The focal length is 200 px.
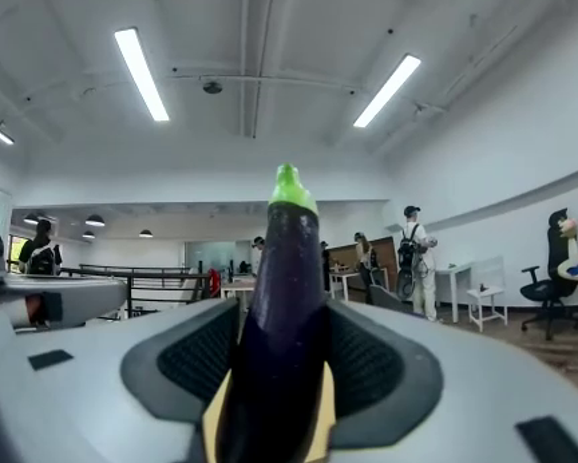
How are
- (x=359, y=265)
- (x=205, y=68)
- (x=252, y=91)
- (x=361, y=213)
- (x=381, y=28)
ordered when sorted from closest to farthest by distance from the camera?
(x=381, y=28) → (x=205, y=68) → (x=252, y=91) → (x=359, y=265) → (x=361, y=213)

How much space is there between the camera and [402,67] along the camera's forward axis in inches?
60.14

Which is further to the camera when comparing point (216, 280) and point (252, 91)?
point (216, 280)

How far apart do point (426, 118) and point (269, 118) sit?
9.287 feet

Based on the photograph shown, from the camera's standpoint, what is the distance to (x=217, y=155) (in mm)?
3443

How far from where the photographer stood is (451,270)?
2.472 m

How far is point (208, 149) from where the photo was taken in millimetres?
3419

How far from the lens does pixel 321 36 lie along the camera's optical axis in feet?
5.706

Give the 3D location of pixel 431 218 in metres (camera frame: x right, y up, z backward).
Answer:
(2.598, 0.163, -3.271)

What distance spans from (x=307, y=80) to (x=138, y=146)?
11.041ft

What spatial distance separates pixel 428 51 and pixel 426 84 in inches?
24.89

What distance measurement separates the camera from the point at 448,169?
2.766m

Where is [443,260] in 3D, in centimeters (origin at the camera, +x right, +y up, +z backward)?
(275.0, -58.7, -315.8)

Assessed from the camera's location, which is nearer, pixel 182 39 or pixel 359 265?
pixel 182 39

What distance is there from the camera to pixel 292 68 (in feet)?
7.240

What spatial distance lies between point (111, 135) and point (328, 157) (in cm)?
458.9

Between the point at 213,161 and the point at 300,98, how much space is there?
1.918 metres

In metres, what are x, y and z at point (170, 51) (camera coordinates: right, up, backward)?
(-1.549, 2.296, -1.740)

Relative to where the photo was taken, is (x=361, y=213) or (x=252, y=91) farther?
(x=361, y=213)

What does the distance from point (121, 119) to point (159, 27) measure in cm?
221.7

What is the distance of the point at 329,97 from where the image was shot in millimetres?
2771

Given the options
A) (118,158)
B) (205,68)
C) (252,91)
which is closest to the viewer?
(205,68)

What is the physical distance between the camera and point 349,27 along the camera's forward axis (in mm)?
1590
